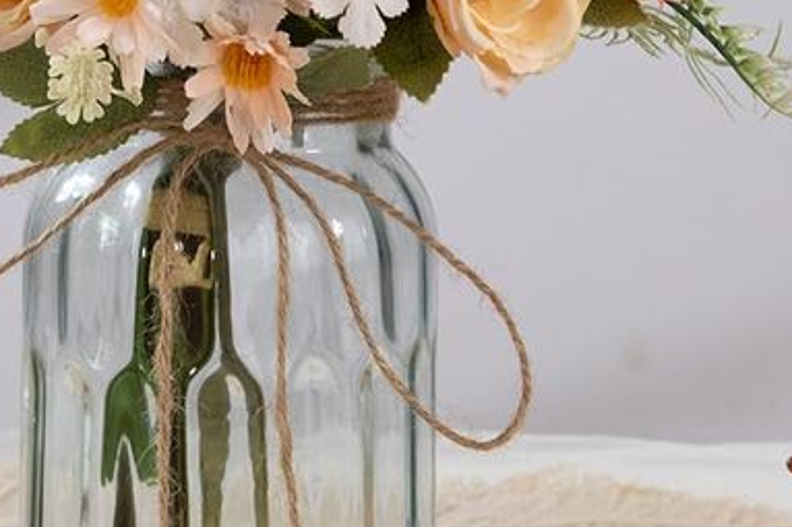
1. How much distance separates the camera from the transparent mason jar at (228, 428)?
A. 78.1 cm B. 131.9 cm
B
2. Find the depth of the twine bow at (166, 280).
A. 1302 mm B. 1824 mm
A
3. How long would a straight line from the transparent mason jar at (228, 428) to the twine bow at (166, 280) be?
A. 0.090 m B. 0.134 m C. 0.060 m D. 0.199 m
C
